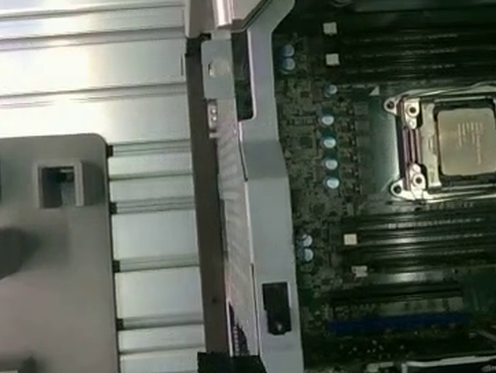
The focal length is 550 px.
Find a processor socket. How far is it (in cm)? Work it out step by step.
Pixel: (463, 150)
Edge pixels: (458, 88), (466, 198)
Span in pixels = √((466 − 458)² + (198 − 88)²) = 110 px
True span ≈ 7.3 cm
Distance = focal length × true span ÷ span in pixels = 550 × 7.3 ÷ 110 = 36.5 cm
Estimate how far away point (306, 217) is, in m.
0.358
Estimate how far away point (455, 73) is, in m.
0.361
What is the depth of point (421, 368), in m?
0.288
